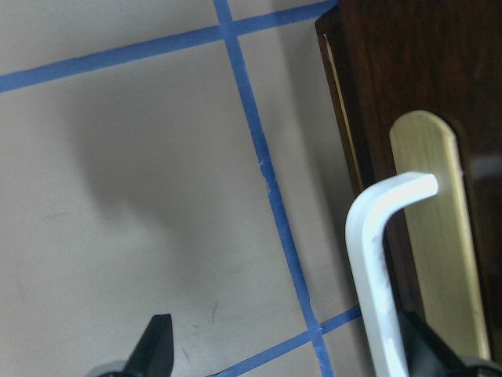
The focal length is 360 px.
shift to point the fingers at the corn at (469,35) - corn not found
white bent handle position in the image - (376,260)
